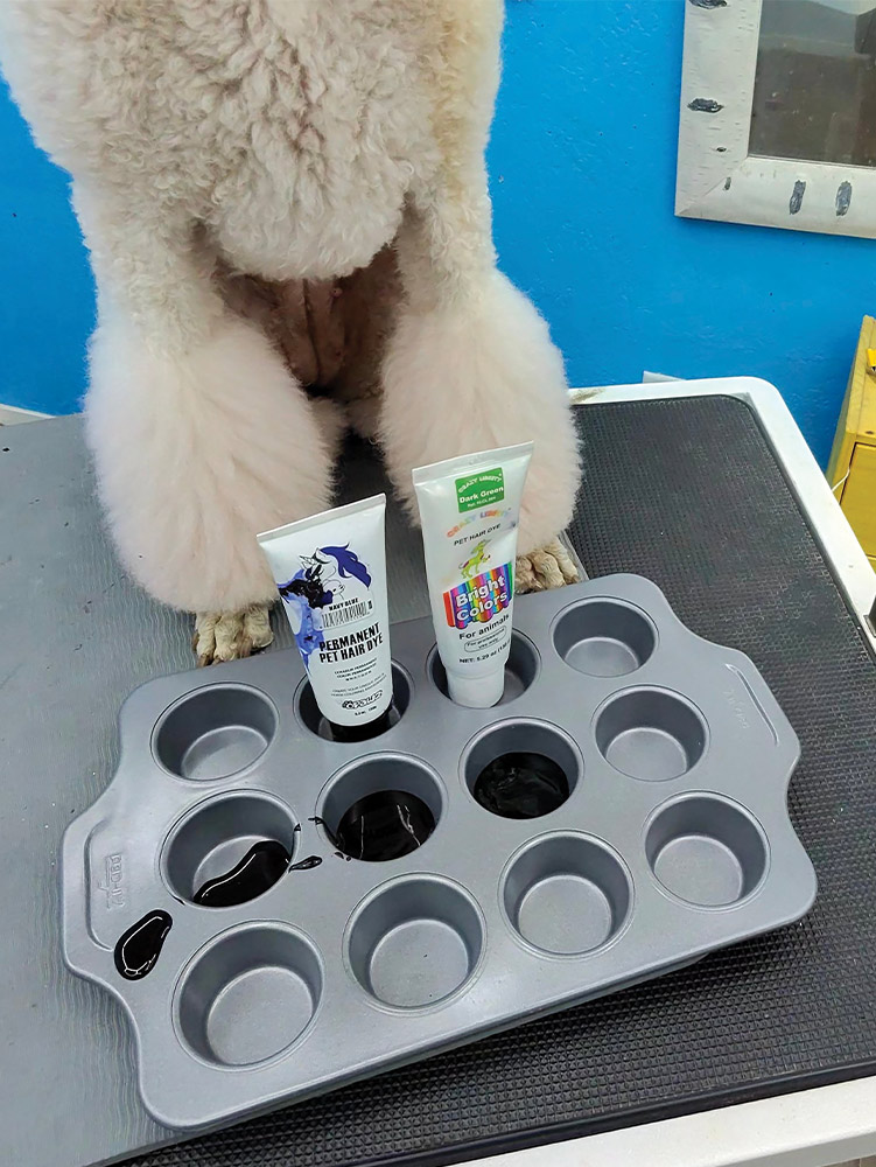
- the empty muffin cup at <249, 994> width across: 73 millimeters
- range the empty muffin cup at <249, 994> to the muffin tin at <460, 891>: 109 millimeters
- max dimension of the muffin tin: 358 millimeters
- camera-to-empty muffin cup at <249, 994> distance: 602 millimeters
